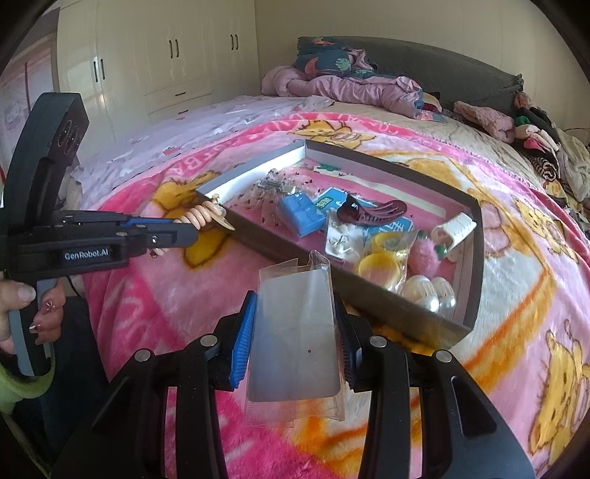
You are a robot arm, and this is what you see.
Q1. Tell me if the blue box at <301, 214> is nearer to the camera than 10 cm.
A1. No.

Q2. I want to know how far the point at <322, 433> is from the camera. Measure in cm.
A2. 10.9 cm.

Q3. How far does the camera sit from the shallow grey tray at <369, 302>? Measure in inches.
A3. 6.3 in.

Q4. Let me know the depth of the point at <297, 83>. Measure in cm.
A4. 126.0 cm.

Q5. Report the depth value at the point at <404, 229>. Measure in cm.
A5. 24.4 cm.

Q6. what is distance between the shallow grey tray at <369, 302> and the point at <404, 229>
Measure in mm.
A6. 128 mm.

